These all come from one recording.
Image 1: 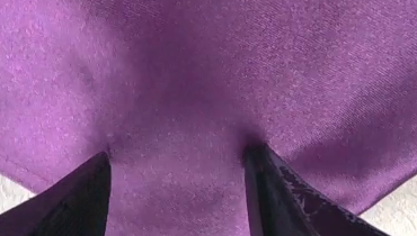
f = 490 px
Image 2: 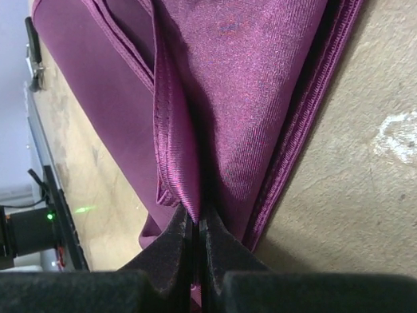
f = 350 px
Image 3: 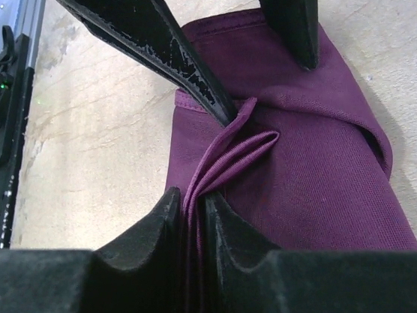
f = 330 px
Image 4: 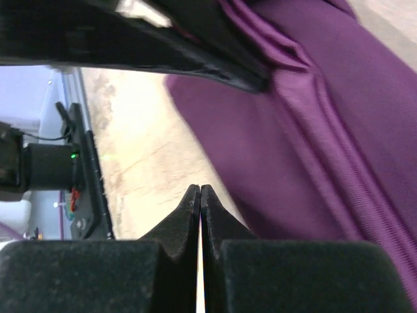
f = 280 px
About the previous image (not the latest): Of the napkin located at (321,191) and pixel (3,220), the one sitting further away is pixel (3,220).
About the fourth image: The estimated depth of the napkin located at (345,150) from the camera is 11.5 cm.
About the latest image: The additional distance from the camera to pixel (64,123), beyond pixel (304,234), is 28.9 cm.
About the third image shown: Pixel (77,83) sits 29.8 cm from the camera.
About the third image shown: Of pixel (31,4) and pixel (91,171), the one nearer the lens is pixel (91,171).
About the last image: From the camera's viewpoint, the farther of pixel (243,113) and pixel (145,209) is pixel (145,209).
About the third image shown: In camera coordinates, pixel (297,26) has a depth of 12.5 cm.
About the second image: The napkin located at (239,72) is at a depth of 11.6 cm.
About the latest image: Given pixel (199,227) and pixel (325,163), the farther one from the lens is pixel (325,163).
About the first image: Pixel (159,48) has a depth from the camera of 12.7 cm.
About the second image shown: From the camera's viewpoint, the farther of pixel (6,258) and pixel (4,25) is pixel (4,25).
